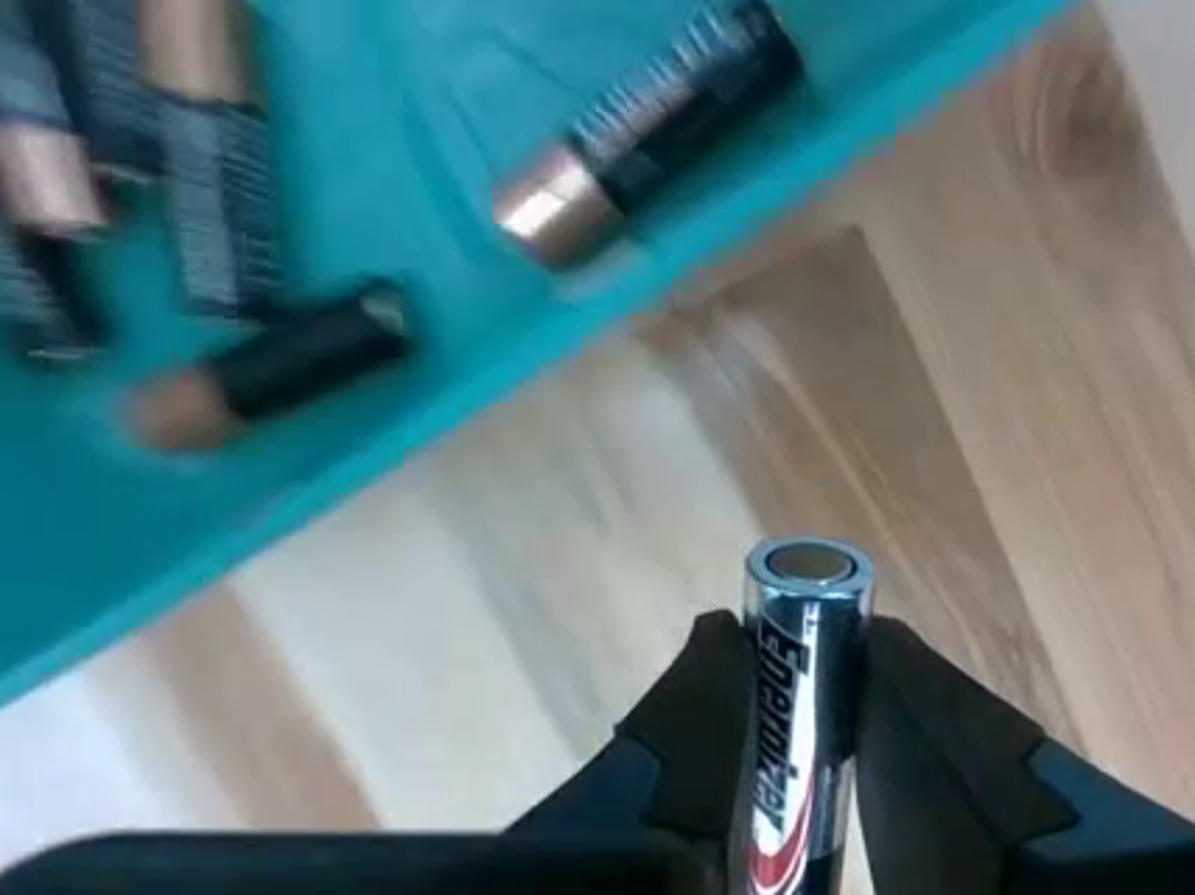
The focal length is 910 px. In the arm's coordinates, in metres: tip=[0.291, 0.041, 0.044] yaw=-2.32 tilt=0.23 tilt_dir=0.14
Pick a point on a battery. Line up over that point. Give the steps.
Battery: pixel (804, 734)
Going straight down, the gripper lands at: (808, 672)
Gap right in the picture ~ 0.001 m
Gap up in the picture ~ -0.001 m
Picture right, in the arm's axes = (cos(yaw), sin(yaw)) = (cos(-2.32), sin(-2.32)) = (-0.681, -0.732)
Picture up, in the arm's axes = (-sin(yaw), cos(yaw)) = (0.732, -0.681)
Move = gap right * picture right + gap up * picture up = 0.001 * (-0.681, -0.732) + (-0.001) * (0.732, -0.681) = (-0.001, 0.000) m
New position = tip + move = (0.291, 0.041) + (-0.001, 0.000) = (0.290, 0.041) m
Length of the move = sqrt((-0.001)**2 + 0.000**2) = 0.001 m
Lined up already (within 0.02 m)? 0.001 < 0.02, so yes
